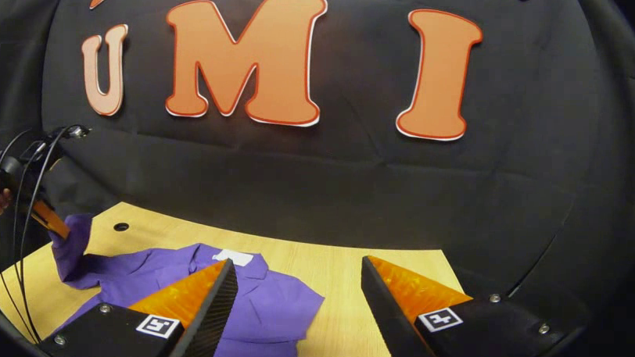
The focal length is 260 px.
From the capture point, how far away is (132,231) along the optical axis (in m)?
0.59

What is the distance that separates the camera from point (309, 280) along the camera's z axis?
1.816 feet

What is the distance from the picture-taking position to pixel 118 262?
17.58 inches

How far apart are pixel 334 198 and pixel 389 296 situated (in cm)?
48.5

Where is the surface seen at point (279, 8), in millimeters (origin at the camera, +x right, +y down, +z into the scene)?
(-60, -345, 352)

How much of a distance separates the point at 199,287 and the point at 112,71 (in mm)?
693

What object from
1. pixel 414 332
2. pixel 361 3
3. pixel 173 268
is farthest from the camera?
pixel 173 268

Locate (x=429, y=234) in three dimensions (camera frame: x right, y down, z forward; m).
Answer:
(0.316, 0.183, 0.643)

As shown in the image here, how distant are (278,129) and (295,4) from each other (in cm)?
28.4

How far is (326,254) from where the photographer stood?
2.188 feet

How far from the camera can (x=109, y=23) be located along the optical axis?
361 millimetres

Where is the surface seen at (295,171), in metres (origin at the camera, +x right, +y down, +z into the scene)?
(-0.049, -0.017, 0.555)

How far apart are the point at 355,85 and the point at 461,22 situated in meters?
0.27

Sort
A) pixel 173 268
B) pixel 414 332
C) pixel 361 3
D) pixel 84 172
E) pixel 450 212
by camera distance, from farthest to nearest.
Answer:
pixel 84 172 → pixel 450 212 → pixel 173 268 → pixel 361 3 → pixel 414 332

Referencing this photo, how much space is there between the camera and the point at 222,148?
53.8cm

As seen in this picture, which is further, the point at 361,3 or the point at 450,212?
the point at 450,212

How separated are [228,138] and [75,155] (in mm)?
719

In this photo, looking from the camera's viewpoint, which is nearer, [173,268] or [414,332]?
[414,332]

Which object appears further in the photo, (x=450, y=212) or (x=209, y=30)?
(x=450, y=212)

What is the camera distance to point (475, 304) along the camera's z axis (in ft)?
0.25

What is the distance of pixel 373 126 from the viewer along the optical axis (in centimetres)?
47.2

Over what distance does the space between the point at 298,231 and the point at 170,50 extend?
1.996 feet

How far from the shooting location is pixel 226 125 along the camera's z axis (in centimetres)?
50.1
